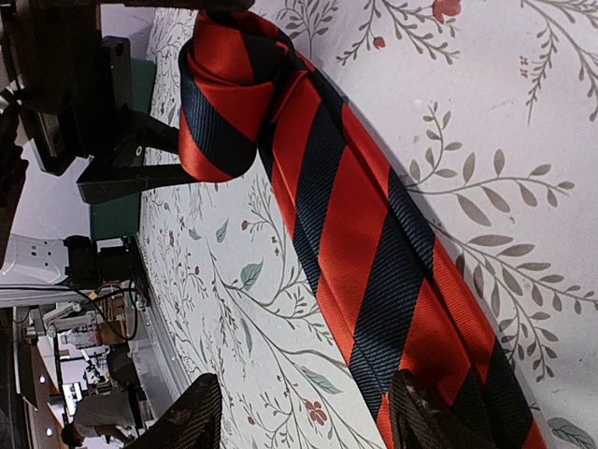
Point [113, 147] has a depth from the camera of 6.0 inches.
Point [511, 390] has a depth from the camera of 2.7 inches.
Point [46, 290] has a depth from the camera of 22.8 inches.
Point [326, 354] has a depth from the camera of 5.5 inches.
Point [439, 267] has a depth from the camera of 3.5 inches.
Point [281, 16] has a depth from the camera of 6.0 inches.
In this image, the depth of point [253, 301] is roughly 7.4 inches.
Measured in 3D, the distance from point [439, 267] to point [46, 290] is 32.4 inches.
